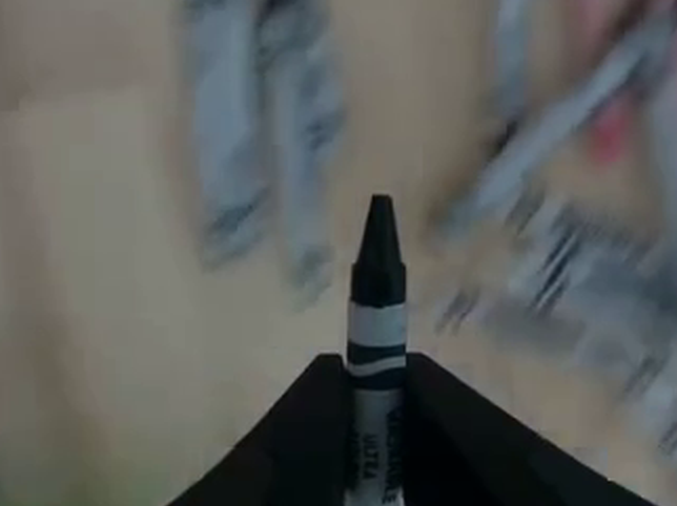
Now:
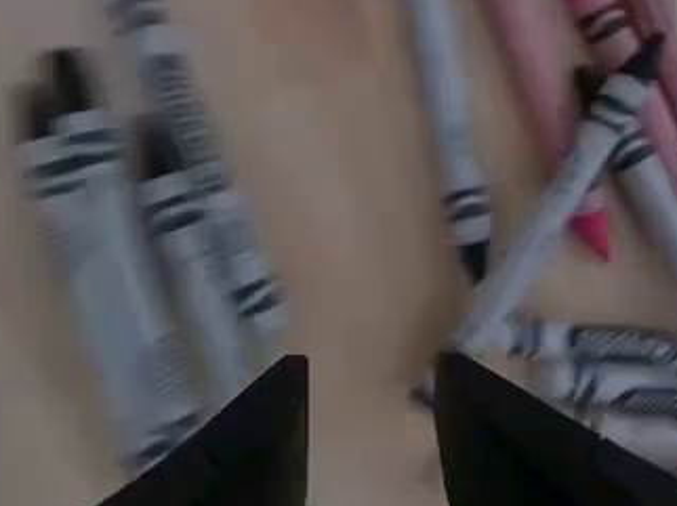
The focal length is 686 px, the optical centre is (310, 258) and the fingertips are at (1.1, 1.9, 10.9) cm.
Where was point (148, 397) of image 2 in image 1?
[232, 180]
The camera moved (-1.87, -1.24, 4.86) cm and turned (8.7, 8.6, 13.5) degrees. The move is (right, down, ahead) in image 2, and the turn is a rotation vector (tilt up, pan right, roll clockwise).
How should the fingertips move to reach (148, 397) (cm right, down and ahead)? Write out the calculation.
Same point in image 1: (232, 180)
Lens distortion: small
Without the rotation = (232, 180) rotated by (-8.7, -8.6, -13.5) degrees = (122, 316)
Shift in y = 316 - 397 = -81 px
Pixels from centre = 316 - 258 = 58 px
Depth = (focal length * move down - pixels from centre * move ahead) / shift = (686 * (-1.24) - 58 * 4.86) / (-81) = (-850.64 - 281.88) / (-81) = -1132.52 / (-81) = 14.0 cm
Right of the camera = (x - centre x) * depth / focal length = (148 - 310) * 14.0 / 686 = -3.3 cm
Down from the camera = (y - centre y) * depth / focal length = (397 - 258) * 14.0 / 686 = 2.8 cm
From the fingertips = (right, down, depth) - fingertips = (-3.3, 2.8, 14.0) - (1.1, 1.9, 10.9) = (-4.4, 0.9, 3.1) cm
Would closing now pinch that exact spot? no
